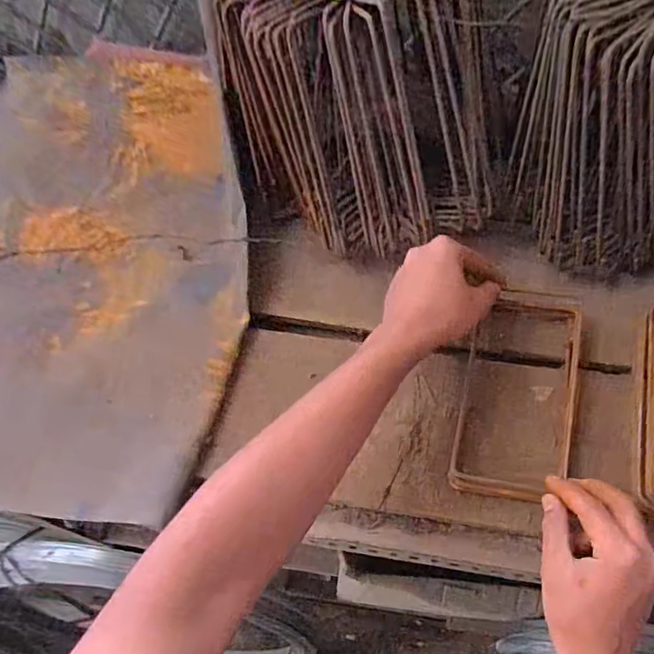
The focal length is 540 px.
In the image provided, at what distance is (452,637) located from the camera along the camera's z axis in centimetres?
119.3

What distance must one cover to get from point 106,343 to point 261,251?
0.179 metres

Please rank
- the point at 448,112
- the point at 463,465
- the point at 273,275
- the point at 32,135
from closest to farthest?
the point at 463,465
the point at 448,112
the point at 273,275
the point at 32,135

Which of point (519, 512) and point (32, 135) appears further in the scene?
point (32, 135)

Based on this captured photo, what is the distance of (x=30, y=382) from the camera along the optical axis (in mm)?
580

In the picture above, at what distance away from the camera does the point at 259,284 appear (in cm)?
59.5

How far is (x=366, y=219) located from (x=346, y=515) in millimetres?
286

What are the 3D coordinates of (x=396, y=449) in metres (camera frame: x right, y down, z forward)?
(0.065, 0.113, 0.480)

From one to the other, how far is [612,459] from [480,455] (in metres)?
0.118

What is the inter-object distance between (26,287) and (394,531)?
0.467 meters

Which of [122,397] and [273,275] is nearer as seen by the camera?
[122,397]

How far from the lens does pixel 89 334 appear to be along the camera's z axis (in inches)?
23.94

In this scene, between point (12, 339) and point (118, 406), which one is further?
point (12, 339)

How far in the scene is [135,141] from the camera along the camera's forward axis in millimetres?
774

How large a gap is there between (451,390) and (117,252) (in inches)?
15.71

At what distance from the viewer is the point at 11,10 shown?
1170 mm

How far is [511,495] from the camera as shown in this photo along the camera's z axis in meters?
0.426

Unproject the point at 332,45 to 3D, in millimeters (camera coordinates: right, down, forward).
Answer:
(13, -221, 509)

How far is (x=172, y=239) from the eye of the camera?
0.669m

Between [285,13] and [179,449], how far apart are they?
36.9cm

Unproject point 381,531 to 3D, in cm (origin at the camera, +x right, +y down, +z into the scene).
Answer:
(4.8, 18.0, 45.3)

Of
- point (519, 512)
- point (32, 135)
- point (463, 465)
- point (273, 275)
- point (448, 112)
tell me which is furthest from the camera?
point (32, 135)

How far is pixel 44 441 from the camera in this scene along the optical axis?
0.537 m
